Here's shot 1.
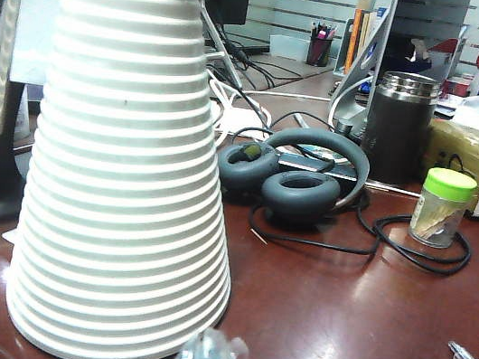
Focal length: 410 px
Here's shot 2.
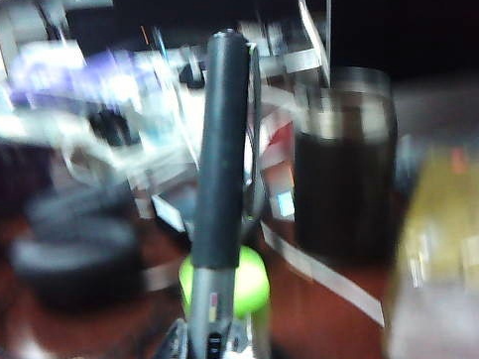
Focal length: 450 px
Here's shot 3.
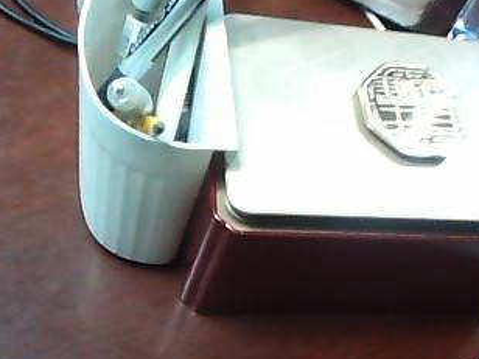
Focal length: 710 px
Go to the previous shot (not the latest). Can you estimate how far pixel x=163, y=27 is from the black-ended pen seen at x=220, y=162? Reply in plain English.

Straight-line distance, the black-ended pen seen at x=220, y=162 to pixel x=163, y=27: 94 cm.

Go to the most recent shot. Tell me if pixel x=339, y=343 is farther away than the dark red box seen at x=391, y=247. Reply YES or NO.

YES

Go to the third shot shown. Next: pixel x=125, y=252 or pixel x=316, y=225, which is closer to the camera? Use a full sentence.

Between pixel x=125, y=252 and pixel x=316, y=225, the one that comes first in depth is pixel x=316, y=225.

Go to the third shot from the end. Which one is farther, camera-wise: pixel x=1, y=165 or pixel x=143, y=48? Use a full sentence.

Checking pixel x=1, y=165 against pixel x=143, y=48, the farther from the camera turns out to be pixel x=1, y=165.

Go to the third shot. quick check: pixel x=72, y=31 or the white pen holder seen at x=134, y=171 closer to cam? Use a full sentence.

From the camera's viewpoint, the closer of pixel x=72, y=31 and the white pen holder seen at x=134, y=171 is the white pen holder seen at x=134, y=171.

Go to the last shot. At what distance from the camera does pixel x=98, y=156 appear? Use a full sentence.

Seen from the camera, pixel x=98, y=156 lies at a depth of 26 cm.

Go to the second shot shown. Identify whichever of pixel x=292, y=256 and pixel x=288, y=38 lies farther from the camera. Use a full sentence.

Looking at pixel x=292, y=256 and pixel x=288, y=38, the one further back is pixel x=288, y=38.

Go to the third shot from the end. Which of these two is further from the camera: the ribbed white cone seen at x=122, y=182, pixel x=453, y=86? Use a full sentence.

Between the ribbed white cone seen at x=122, y=182 and pixel x=453, y=86, the greater distance from the camera belongs to pixel x=453, y=86.

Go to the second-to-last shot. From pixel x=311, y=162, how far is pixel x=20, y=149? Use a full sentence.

A string stretched from pixel x=311, y=162 to pixel x=20, y=149 would measure 33 cm.

